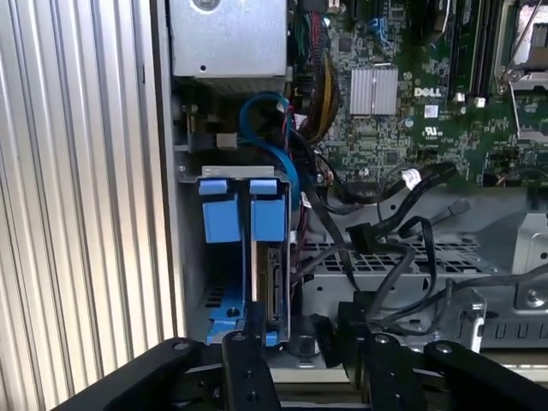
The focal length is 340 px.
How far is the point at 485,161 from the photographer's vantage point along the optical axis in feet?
1.11

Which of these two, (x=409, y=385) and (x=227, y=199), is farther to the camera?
(x=227, y=199)

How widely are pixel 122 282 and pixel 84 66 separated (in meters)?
0.24

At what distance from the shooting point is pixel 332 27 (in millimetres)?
310

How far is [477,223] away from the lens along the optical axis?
361 millimetres

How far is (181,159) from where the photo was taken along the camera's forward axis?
0.694ft

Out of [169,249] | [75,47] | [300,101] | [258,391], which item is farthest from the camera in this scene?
[75,47]

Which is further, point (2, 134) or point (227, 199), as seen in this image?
point (2, 134)

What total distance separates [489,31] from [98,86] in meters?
0.38

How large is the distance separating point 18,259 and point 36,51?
0.23m

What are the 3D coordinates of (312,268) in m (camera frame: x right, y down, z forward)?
(0.031, 0.049, 0.282)

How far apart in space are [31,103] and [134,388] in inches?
14.76

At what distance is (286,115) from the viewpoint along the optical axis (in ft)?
0.79

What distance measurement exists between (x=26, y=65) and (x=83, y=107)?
0.219 feet

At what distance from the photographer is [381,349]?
106 millimetres

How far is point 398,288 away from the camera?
0.929 ft

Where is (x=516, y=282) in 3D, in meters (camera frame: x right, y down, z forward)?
(0.175, 0.052, 0.242)

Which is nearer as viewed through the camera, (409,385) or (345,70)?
(409,385)

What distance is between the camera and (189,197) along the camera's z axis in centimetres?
23.4

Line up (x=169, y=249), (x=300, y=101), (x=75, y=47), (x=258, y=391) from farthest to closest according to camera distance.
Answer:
(x=75, y=47), (x=300, y=101), (x=169, y=249), (x=258, y=391)

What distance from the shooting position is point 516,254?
0.27 m

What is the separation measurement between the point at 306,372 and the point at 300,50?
0.843 feet

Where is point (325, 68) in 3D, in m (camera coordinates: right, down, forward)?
(0.037, -0.102, 0.244)
